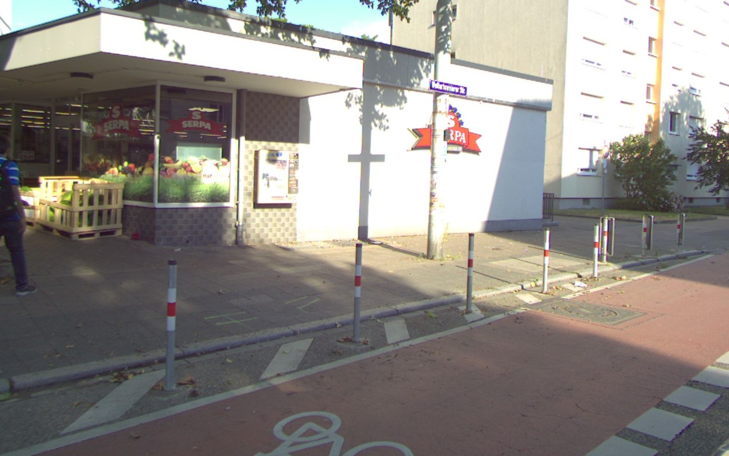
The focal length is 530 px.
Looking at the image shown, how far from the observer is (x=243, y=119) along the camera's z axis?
10035mm

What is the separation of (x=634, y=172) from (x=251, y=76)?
25.3 meters

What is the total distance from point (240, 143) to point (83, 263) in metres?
3.74

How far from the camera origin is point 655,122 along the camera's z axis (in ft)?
113

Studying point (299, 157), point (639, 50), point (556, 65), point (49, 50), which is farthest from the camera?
point (639, 50)

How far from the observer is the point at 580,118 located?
92.1ft

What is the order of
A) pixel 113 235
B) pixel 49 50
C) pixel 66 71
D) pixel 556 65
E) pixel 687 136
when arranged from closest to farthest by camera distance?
1. pixel 49 50
2. pixel 66 71
3. pixel 113 235
4. pixel 556 65
5. pixel 687 136

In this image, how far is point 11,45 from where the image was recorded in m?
7.94

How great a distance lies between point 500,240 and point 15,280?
10632 mm

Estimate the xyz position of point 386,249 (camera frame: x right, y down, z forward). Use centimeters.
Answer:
(42, 41, 1110)

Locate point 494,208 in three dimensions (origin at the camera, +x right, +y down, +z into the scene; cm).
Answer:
(357, -53, 1546)

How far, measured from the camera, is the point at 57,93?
11072mm

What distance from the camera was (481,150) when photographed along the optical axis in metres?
14.8

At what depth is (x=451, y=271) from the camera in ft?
29.9

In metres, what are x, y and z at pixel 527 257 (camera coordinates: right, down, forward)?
(3.21, 0.54, 11.15)

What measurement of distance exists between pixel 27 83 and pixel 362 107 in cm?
700

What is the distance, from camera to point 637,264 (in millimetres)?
11572

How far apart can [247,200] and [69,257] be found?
356cm

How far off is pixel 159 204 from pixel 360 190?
472 centimetres

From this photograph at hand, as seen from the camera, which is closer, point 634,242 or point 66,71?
point 66,71

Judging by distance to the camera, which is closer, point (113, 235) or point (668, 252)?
point (113, 235)

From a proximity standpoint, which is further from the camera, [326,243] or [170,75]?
[326,243]

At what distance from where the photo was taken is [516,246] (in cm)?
1256
